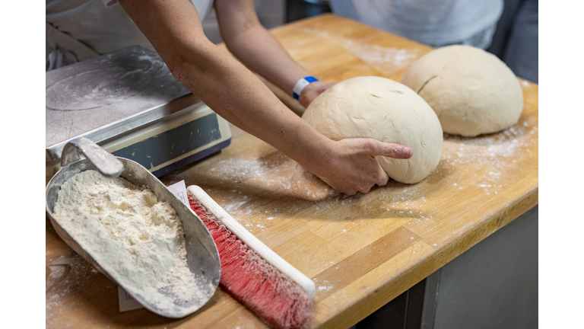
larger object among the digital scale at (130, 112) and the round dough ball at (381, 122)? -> The digital scale, at its longest.
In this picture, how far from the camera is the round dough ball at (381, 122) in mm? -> I'd estimate 981 mm.
